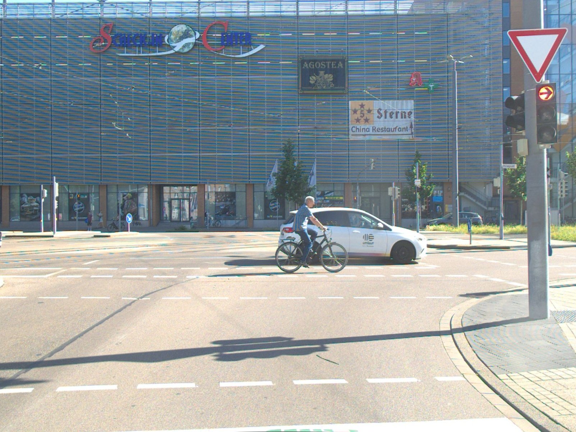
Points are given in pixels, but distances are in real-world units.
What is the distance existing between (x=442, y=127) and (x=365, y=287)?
54.1 meters

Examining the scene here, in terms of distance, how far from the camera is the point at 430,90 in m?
62.5

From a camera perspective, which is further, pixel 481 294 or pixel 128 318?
pixel 481 294

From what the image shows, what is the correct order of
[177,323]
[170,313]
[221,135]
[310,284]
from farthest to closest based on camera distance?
[221,135] > [310,284] > [170,313] > [177,323]

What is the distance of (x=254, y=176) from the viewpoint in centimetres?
6284

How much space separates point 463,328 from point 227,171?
2205 inches

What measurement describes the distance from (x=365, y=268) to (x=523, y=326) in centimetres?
751

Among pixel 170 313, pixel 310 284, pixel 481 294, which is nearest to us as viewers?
pixel 170 313

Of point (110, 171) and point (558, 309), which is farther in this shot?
point (110, 171)

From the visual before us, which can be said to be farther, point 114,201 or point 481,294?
point 114,201

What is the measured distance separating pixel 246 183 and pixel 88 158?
57.4 ft

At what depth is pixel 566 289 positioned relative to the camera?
1135cm

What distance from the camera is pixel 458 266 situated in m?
15.9

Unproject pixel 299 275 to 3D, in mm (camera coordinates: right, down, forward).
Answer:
(268, 1319, 13546)

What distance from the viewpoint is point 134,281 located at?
12.3m

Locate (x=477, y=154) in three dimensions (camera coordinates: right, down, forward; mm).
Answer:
(21093, -6526, 64757)

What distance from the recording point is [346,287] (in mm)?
11795

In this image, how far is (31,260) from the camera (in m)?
17.1

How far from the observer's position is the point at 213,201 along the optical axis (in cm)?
6357

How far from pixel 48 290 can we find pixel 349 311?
221 inches

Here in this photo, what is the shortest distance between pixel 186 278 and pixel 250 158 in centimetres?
5039

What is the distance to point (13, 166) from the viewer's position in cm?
6315

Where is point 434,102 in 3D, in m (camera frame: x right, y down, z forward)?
(15.78, -11.64, 62.75)
